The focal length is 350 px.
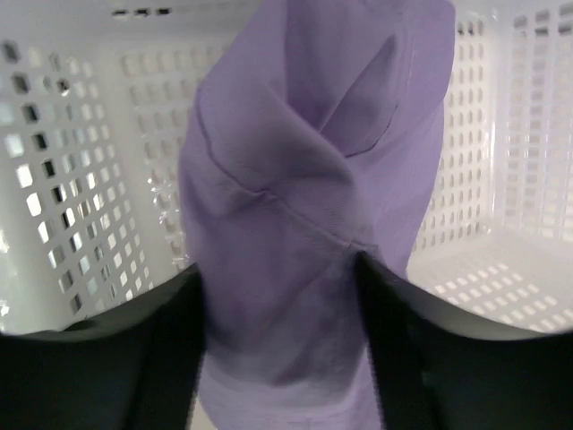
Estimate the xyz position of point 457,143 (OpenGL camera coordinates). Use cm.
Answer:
(13.3, 5.9, -27.5)

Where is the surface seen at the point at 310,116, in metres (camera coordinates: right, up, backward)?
(0.008, 0.038, -0.131)

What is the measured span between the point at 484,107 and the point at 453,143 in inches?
1.47

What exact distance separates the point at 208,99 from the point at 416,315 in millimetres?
90

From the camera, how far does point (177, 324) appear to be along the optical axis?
0.10 metres

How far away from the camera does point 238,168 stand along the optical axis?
0.371 ft

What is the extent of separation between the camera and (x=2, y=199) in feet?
0.43

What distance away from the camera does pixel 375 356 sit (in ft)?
0.40

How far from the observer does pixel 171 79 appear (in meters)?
0.20

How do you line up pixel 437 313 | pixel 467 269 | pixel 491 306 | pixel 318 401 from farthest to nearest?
pixel 467 269 > pixel 491 306 > pixel 318 401 > pixel 437 313

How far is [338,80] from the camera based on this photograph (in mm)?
133

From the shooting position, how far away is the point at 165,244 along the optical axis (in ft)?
0.74

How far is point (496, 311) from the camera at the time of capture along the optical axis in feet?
0.82

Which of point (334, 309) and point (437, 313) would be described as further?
point (334, 309)

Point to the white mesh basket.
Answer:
[81, 179]

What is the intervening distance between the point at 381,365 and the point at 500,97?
249 mm

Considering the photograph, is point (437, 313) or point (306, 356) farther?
point (306, 356)

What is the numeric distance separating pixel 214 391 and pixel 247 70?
118mm
